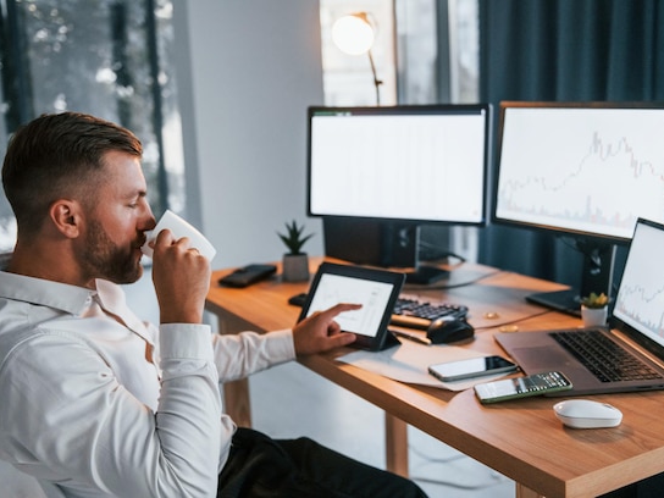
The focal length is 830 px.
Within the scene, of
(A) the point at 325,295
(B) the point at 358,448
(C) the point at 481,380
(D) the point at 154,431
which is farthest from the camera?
(B) the point at 358,448

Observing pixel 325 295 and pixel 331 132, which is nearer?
pixel 325 295

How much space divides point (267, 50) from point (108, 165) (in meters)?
2.55

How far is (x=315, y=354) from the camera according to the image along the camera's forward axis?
1.70 m

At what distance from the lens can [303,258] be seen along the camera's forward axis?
233 centimetres

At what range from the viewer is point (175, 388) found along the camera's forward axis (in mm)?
1228

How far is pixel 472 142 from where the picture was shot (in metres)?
2.09

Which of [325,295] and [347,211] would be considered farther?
[347,211]

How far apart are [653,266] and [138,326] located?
953 millimetres

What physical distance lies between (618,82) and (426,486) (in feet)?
4.83

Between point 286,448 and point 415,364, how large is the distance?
0.34 meters

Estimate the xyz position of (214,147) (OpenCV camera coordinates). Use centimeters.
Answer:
(-53, -46, 371)

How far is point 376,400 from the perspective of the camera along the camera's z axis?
149 centimetres

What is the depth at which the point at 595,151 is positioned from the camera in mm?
1846

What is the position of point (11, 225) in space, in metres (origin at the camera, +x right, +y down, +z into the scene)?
(-1.85, -0.14, 4.80)

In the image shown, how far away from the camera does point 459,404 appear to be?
4.51 ft

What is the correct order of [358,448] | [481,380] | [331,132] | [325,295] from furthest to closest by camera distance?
[358,448]
[331,132]
[325,295]
[481,380]

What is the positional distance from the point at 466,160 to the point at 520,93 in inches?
49.6

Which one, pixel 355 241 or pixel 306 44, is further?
pixel 306 44

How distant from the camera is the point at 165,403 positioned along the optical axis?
1.22 meters

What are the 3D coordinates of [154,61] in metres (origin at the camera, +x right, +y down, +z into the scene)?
(-1.10, -1.16, 5.15)

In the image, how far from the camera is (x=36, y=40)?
4.71m

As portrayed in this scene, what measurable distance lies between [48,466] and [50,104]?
13.1ft
